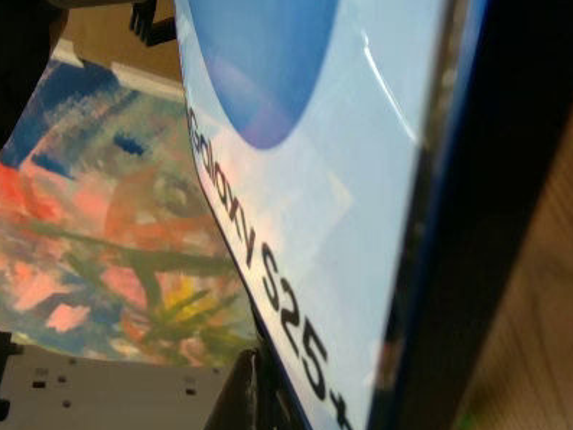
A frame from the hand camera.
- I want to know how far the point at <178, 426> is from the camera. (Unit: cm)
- 33.8 centimetres
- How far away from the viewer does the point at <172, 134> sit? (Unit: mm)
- 877 millimetres
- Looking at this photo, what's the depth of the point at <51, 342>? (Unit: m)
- 1.324 metres
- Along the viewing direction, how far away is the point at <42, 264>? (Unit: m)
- 1.090 metres
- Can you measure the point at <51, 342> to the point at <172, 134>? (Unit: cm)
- 83.1 centimetres
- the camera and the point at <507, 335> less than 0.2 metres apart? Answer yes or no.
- no
